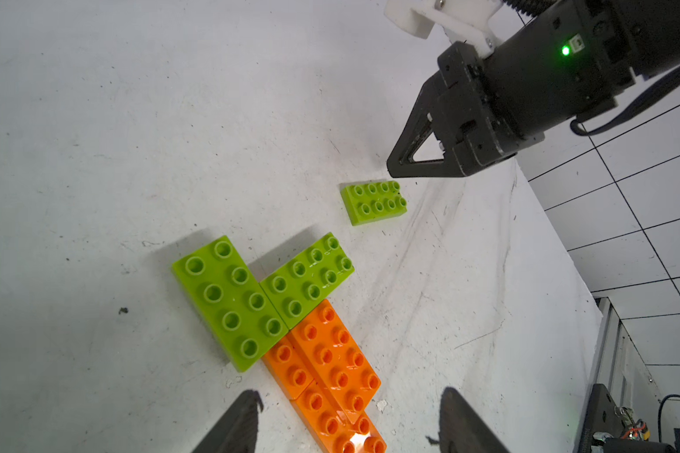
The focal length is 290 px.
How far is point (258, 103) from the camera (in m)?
0.234
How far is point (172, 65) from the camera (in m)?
0.203
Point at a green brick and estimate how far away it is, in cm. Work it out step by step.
Position in the image: (240, 315)
Opposite edges: (197, 250), (265, 353)
Size in the image = √((265 - 197)² + (353 - 250)²) = 123 px
Physical size ≈ 6.2 cm
Distance = focal length · physical size / size in the image = 290 · 6.2 / 123 = 14.6 cm
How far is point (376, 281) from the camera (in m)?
0.240
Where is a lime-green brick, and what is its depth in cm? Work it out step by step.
Position in the image: (374, 202)
Opposite edges: (370, 183), (379, 220)
Size in the image = √((379 - 370)² + (220 - 183)²) = 38 px
Physical size ≈ 3.3 cm
Distance = focal length · physical size / size in the image = 290 · 3.3 / 38 = 25.2 cm
